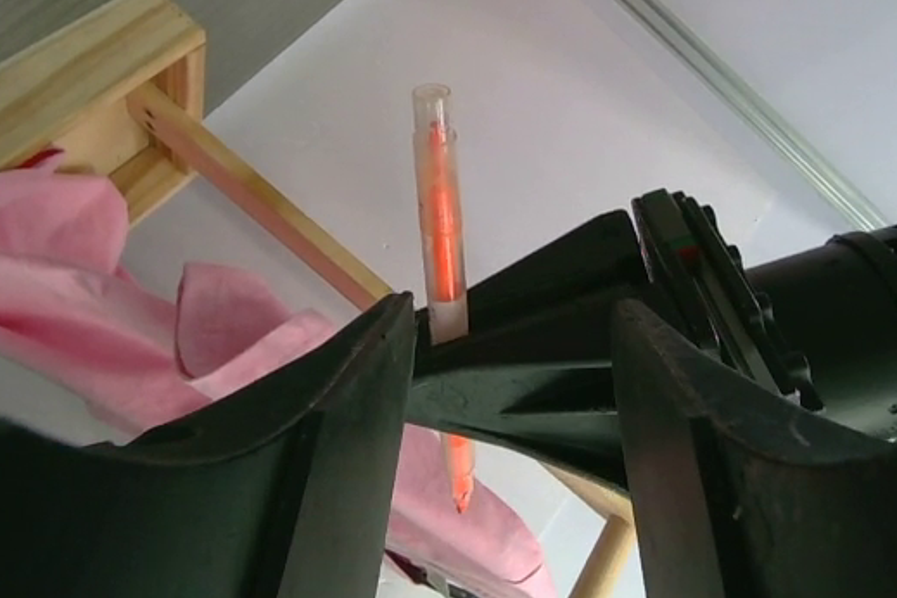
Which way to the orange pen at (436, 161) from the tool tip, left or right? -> Hmm, left.
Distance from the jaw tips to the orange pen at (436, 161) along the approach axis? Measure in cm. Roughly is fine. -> Approximately 2 centimetres.
